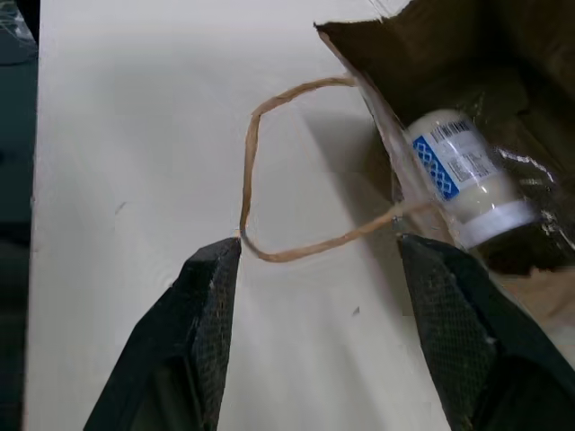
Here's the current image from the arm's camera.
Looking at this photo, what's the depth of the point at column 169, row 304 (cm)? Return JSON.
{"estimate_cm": 6.8}
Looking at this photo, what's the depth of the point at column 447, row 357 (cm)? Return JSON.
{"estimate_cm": 7.1}
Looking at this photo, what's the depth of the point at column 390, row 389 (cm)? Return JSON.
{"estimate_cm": 17.8}
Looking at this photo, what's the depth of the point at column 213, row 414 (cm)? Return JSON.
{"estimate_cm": 7.2}
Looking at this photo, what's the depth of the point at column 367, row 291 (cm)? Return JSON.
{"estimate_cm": 20.5}
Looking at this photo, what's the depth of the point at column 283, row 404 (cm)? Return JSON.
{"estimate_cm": 16.2}
